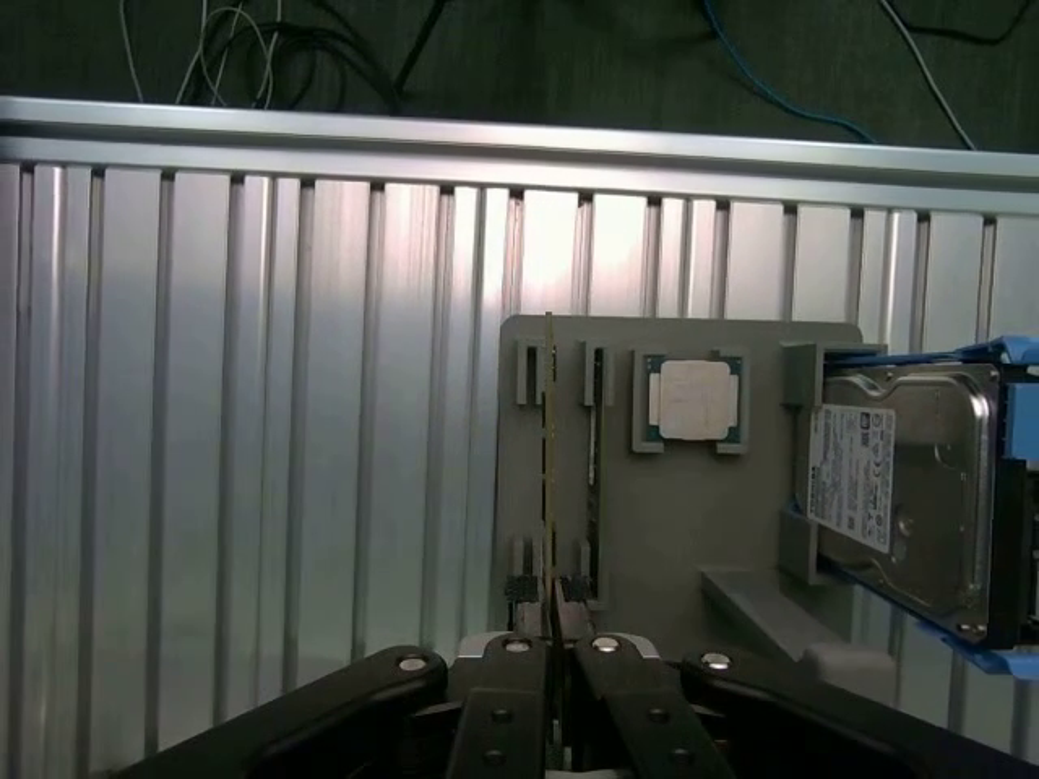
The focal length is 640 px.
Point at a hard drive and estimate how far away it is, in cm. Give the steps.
Pixel: (939, 539)
Edges: (918, 365), (918, 614)
Size in the image = 614 - 365 = 249 px
True size: about 10.0 cm
Distance = focal length * true size / size in the image = 640 * 10.0 / 249 = 25.7 cm
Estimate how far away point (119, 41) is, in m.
1.23
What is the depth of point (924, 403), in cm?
24.9
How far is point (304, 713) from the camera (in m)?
0.09
